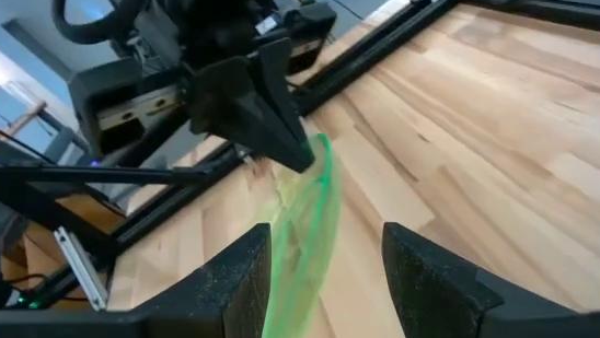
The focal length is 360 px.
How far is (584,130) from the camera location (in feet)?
1.01

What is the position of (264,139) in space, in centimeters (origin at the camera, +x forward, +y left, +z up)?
(21.5, 2.2, 1.8)

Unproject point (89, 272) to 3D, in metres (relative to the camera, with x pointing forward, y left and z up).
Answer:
(0.560, 0.339, -0.167)

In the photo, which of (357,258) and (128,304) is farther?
(128,304)

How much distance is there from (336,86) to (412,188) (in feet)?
0.88

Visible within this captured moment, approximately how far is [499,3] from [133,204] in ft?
2.36

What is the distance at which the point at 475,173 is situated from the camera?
339mm

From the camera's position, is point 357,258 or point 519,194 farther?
point 357,258

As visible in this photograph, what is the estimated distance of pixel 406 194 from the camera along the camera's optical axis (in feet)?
1.21

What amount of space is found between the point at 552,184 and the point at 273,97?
0.24 m

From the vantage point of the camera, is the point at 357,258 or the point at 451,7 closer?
the point at 357,258

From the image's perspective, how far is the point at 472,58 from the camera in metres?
0.46

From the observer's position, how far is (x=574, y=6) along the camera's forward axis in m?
0.39

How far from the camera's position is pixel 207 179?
599 mm

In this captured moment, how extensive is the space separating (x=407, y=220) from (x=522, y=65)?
0.749 feet

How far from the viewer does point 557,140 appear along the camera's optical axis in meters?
0.32

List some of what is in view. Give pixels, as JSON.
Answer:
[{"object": "green plate", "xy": [316, 248]}]

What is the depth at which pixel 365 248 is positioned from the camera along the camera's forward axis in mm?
351
